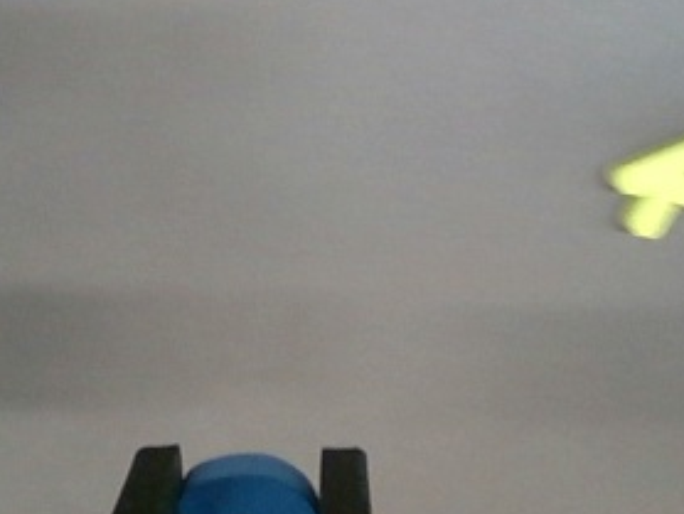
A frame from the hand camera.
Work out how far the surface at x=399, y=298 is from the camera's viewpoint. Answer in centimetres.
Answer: 27.9 centimeters
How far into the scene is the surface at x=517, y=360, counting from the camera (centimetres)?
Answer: 28.9 centimeters
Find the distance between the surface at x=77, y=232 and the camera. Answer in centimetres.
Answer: 26.3 centimeters
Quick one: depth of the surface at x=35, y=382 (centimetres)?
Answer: 27.6 centimeters
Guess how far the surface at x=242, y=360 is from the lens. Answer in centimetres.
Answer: 28.0 centimeters
